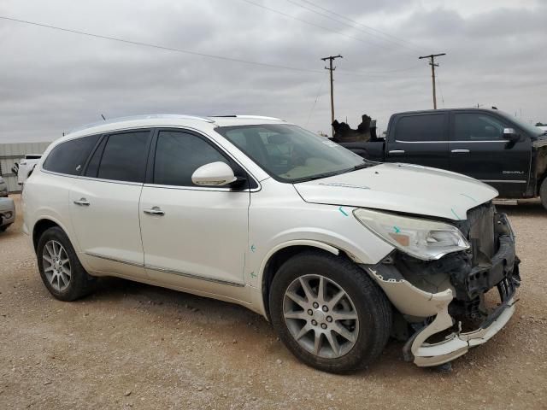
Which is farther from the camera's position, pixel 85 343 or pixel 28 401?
pixel 85 343

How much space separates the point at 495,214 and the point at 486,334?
1.15 meters

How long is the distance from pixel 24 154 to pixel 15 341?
20551 millimetres

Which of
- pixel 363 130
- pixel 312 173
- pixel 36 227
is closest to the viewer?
pixel 312 173

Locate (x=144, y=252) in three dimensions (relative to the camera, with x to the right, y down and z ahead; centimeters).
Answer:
(-109, 40, 401)

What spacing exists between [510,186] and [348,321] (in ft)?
21.1

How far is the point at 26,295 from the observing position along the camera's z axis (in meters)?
5.29

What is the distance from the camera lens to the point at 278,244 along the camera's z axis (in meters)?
3.19

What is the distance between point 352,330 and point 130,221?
2.09 metres

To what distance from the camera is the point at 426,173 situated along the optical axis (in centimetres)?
388

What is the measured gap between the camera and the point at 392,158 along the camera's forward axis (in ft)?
29.9

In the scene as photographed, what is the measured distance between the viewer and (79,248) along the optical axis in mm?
4559

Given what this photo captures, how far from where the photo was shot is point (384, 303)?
2.90 m

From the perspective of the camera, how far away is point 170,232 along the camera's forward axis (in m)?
3.77

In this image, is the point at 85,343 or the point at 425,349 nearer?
the point at 425,349

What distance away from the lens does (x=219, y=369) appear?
3.36 metres

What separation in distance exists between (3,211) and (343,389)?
8.16 meters

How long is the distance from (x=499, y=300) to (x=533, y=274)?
113 cm

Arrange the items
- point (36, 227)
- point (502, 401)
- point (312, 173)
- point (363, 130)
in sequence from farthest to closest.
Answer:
1. point (363, 130)
2. point (36, 227)
3. point (312, 173)
4. point (502, 401)

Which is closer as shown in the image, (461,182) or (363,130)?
(461,182)

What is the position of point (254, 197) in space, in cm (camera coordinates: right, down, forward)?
(-14, -5, 337)

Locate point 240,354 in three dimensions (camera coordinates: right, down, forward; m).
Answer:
(-0.25, 1.12, 3.56)

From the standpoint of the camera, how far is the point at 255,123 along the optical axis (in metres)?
4.17
